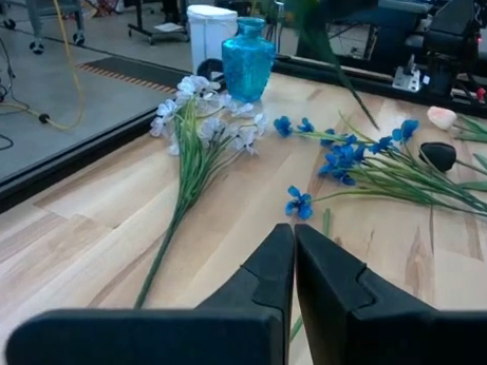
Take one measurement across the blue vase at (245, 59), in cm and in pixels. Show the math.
Actual span: about 8.3 cm
Opposite edges: (222, 59), (273, 59)
Apparent span = 273 - 222 = 51 px
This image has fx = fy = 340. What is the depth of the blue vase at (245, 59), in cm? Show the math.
Distance from the camera = focal length * actual span / apparent span = 340 * 8.3 / 51 = 55.3 cm
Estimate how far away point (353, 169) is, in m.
0.398
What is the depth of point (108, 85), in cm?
294.7
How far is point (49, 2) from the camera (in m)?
3.655
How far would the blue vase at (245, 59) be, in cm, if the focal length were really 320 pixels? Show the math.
Distance from the camera = focal length * actual span / apparent span = 320 * 8.3 / 51 = 52.1 cm
